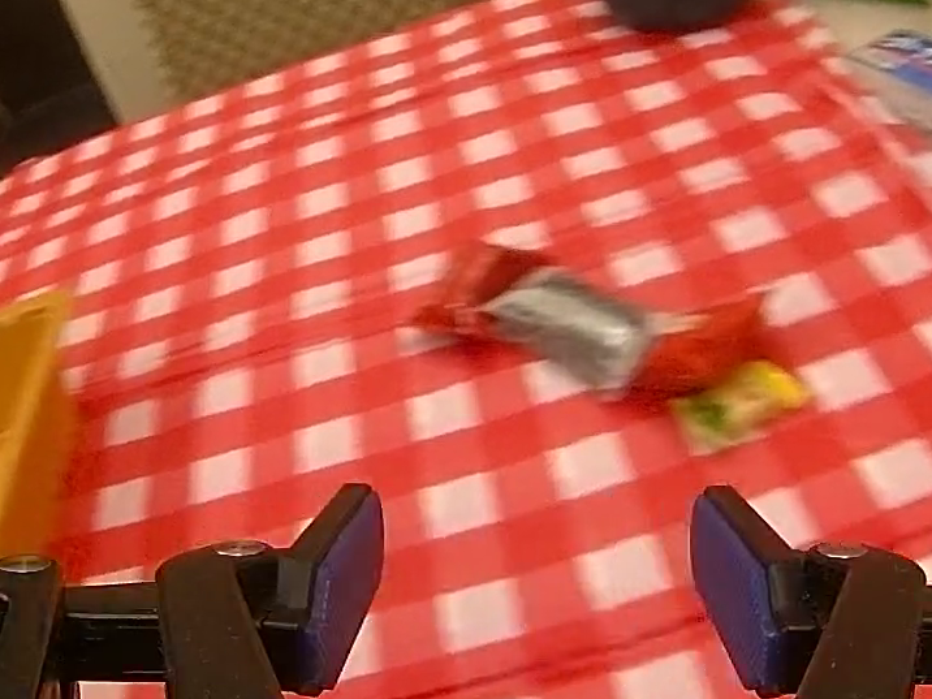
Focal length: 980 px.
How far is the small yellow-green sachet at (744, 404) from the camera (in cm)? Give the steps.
Actual size ≈ 5.2 cm
Edge pixels: (684, 436), (797, 378)
Apparent size = √((797 - 684)² + (436 - 378)²) = 127 px
Depth = focal length × actual size / apparent size = 980 × 5.2 / 127 = 40.1 cm
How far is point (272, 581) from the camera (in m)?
0.10
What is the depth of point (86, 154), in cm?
78.1
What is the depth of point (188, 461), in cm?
44.6
